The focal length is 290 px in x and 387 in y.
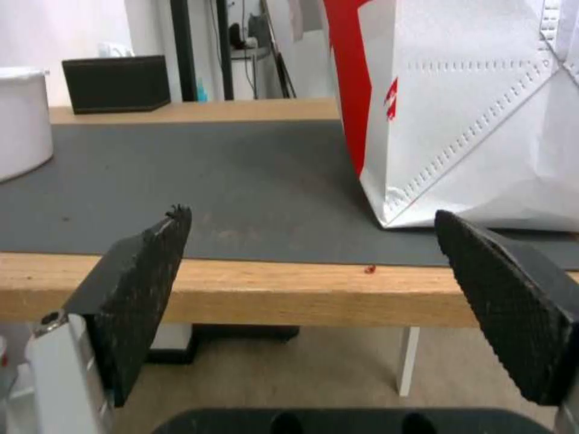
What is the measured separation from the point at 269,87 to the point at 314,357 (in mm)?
2115

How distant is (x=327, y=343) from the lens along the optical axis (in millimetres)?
1219

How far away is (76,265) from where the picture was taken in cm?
24.5

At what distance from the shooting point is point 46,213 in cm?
31.7

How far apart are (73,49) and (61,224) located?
723mm

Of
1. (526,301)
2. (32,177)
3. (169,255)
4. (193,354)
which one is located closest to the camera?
(526,301)

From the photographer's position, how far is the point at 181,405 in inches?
41.00

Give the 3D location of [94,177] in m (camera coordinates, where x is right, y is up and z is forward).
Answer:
(-0.262, 0.040, 0.391)

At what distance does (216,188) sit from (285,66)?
270.7cm

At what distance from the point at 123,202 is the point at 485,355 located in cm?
133.3

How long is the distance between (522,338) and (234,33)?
86.04 inches

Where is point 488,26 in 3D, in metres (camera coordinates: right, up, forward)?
(0.133, 0.096, 0.194)

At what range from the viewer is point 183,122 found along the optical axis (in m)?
0.61

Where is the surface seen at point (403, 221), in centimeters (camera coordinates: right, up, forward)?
(9.5, -0.3, 24.5)

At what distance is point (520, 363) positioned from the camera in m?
0.08

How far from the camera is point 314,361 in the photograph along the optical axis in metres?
1.16

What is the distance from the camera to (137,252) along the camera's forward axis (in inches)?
3.55

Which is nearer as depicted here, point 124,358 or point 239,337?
point 124,358

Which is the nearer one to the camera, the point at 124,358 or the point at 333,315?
the point at 124,358

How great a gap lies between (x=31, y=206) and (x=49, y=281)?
5.93 inches

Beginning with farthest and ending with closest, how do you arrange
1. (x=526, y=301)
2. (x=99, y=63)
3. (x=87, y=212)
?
(x=99, y=63)
(x=87, y=212)
(x=526, y=301)

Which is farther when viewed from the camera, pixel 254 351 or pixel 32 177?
pixel 254 351

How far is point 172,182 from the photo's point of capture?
14.44 inches
